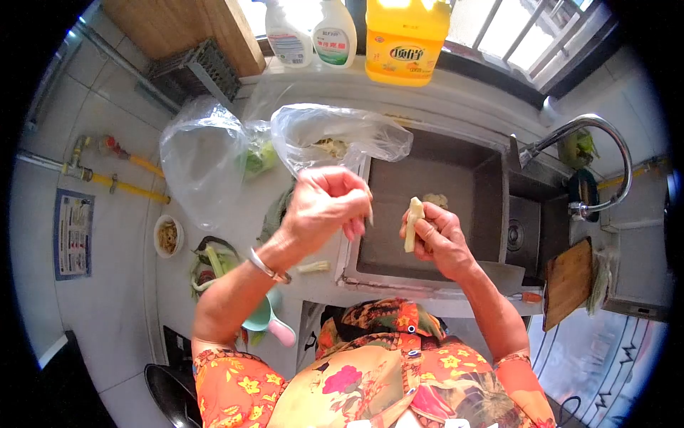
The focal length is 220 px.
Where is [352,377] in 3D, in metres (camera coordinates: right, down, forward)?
(0.006, 0.164, 0.197)

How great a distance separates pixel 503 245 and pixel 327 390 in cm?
52.1

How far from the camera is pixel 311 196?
21.1 cm

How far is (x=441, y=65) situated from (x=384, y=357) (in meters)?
0.70

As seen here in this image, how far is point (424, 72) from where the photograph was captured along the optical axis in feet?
1.14

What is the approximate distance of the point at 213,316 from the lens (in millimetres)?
214

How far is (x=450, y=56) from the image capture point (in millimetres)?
450

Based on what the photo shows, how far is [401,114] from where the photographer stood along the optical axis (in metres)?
0.51

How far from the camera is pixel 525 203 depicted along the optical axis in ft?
2.06

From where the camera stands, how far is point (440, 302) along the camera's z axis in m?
0.47

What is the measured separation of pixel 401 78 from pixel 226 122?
0.36 meters

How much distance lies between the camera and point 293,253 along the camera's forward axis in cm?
21.1

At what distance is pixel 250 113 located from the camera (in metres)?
0.46

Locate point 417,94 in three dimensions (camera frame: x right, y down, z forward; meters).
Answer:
(0.188, -0.345, 0.489)

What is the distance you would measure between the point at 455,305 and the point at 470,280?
0.26 metres

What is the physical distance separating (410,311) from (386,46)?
495 mm

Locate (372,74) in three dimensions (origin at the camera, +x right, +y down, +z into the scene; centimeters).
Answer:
(5.6, -32.4, 39.2)

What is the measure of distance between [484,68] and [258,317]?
0.85 m
